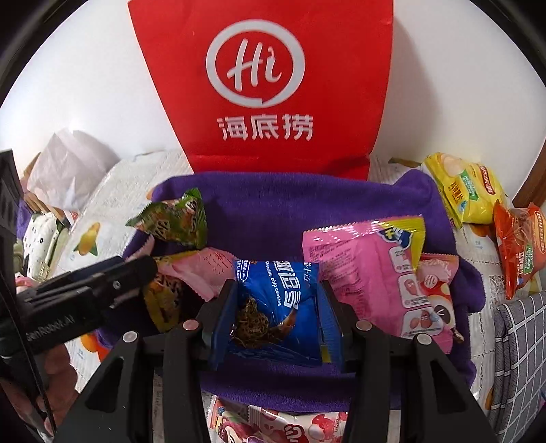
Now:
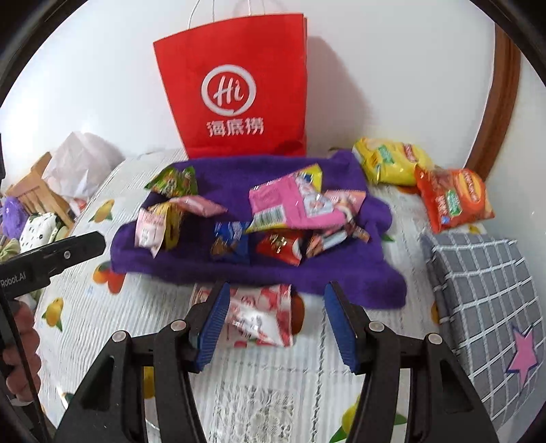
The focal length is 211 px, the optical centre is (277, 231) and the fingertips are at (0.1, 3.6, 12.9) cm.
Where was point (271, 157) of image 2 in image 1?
[324, 179]
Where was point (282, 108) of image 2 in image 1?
[345, 103]
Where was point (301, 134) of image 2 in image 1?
[371, 146]
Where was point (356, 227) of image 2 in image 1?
[455, 330]
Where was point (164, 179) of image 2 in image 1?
[152, 217]
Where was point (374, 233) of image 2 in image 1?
[465, 326]
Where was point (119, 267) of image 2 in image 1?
[105, 341]
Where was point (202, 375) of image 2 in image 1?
out of view
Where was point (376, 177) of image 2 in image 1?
[460, 218]
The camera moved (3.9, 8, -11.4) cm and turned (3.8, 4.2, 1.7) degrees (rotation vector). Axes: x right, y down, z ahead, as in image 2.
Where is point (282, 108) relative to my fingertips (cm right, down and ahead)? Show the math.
In image 1: (345, 103)
Lens distortion: too large to triangulate
Depth by eye ≈ 27.3 cm
Right of the camera ≈ 0.7 cm
Down from the camera ≈ -18.2 cm
Offset = (right, down, depth) - fingertips = (0.7, -18.2, 27.3) - (0.1, 3.6, 12.9) = (0.6, -21.8, 14.4) cm
If I closed now, would that point be between the fingertips? no
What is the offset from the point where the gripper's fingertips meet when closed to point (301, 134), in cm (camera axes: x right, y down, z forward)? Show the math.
In image 1: (371, 146)
Lens distortion: too large to triangulate
Depth by eye ≈ 30.9 cm
Right of the camera ≈ 3.9 cm
Down from the camera ≈ -15.6 cm
Offset = (right, down, depth) - fingertips = (3.9, -15.6, 30.9) - (0.1, 3.6, 12.9) = (3.8, -19.2, 18.0) cm
If I closed now, would that point be between the fingertips? no
